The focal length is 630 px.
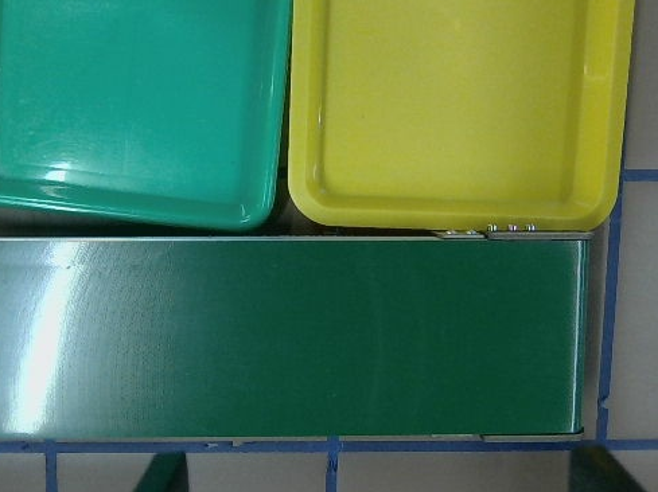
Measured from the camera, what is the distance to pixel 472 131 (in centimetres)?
51.9

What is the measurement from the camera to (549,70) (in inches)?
20.27

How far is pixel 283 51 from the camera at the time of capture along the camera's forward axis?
48.5 centimetres

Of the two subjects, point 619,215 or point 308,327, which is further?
point 619,215

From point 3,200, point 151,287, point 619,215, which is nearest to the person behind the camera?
point 151,287

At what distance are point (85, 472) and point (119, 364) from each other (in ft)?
0.500

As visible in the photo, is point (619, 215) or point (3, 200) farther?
point (619, 215)

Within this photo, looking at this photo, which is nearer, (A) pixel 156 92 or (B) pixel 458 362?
(B) pixel 458 362

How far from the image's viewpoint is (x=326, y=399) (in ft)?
1.547

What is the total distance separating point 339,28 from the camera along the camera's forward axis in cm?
50.5

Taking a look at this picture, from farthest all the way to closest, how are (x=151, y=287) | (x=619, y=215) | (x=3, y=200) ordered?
(x=619, y=215) → (x=3, y=200) → (x=151, y=287)

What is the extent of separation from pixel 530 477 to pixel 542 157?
28.4cm

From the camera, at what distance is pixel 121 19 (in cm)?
50.1

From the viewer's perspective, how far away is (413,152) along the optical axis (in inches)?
20.45

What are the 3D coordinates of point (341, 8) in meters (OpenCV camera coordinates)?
(0.010, -0.192, 0.503)

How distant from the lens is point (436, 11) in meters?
0.506

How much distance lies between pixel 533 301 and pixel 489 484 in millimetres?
196

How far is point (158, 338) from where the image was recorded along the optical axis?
46.3 cm

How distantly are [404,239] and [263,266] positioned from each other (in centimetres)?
10.5

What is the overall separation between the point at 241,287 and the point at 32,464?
0.268 meters

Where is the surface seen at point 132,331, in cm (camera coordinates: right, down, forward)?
(-14.5, 6.3, 46.2)

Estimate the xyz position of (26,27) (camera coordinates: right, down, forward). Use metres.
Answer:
(-0.243, -0.176, 0.499)

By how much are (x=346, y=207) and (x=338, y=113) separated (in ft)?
0.263
